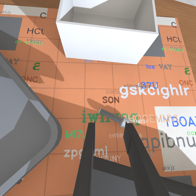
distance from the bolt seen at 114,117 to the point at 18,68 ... 5.6 inches
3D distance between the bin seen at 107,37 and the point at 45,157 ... 5.9 inches
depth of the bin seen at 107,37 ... 4.9 inches
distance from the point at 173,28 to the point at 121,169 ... 9.4 inches
